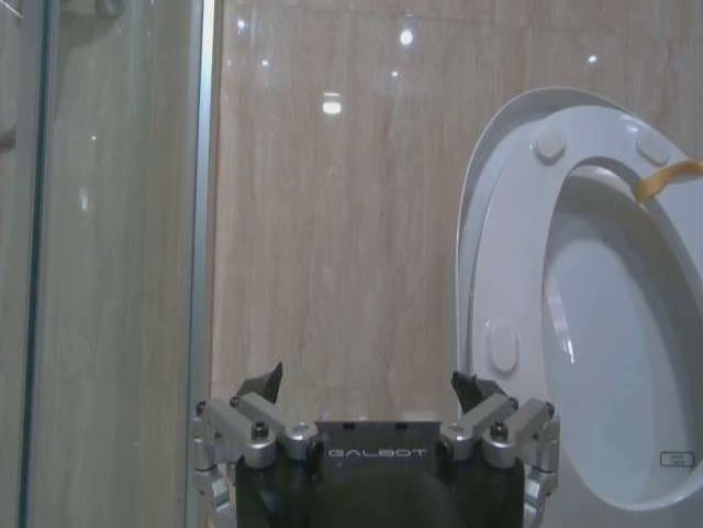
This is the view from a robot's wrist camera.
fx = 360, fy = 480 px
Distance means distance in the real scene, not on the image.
How far apart, point to point, are pixel (87, 131) and pixel (506, 322)?
approximately 0.807 metres
Straight-line distance, pixel (590, 277) to pixel (405, 32)?
approximately 0.543 metres
Am I right that pixel (644, 490) is closer to the camera than pixel (87, 131), or not? Reply YES or NO.
YES
